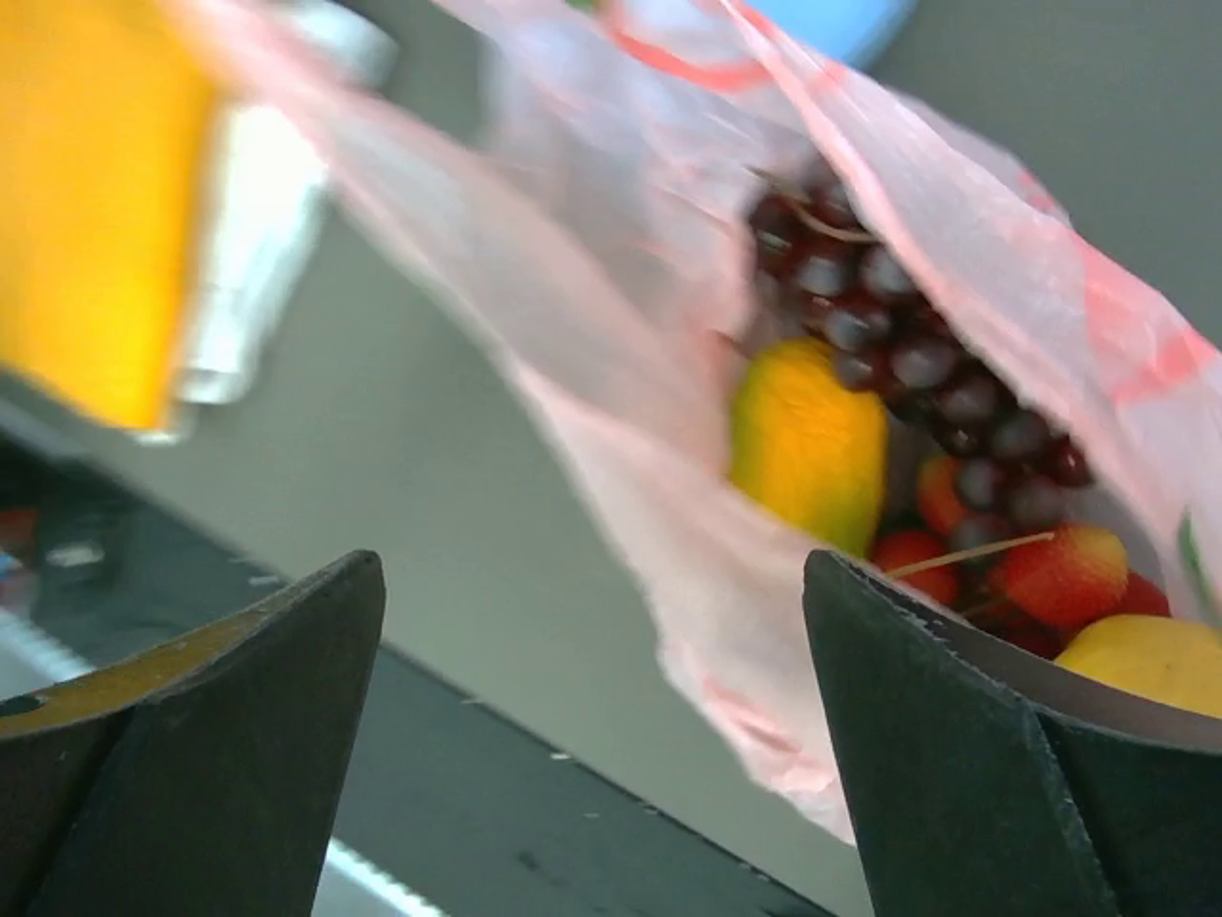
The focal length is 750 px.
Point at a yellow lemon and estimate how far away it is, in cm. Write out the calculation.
Position in the image: (808, 463)
Endpoints: (734, 404), (885, 469)
Size in pixels = √((885 - 734)² + (469 - 404)²) = 164 px
Physical size ≈ 5.6 cm
Depth = focal length · physical size / size in pixels = 750 · 5.6 / 164 = 25.6 cm
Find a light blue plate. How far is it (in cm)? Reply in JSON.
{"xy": [850, 39], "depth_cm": 30.7}
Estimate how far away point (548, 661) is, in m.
0.377
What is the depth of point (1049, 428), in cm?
23.1
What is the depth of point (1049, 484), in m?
0.241
